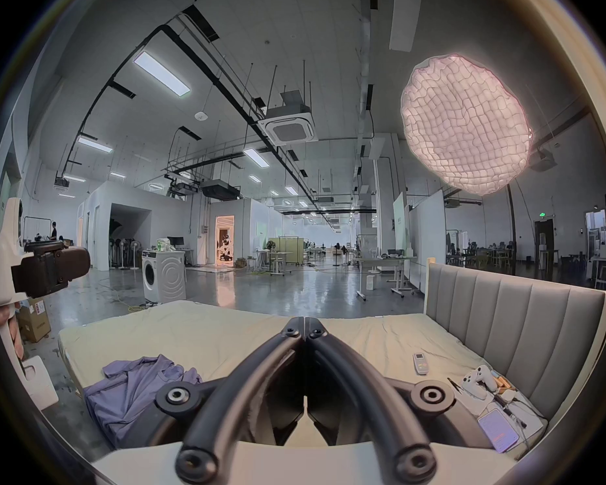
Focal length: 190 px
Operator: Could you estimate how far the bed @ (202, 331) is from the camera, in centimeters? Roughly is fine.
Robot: 86 cm
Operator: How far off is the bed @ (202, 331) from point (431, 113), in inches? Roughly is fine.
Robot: 71 in
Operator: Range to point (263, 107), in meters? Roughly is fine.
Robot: 4.60 m
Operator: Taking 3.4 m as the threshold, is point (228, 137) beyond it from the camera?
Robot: yes
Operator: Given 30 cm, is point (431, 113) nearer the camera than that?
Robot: no
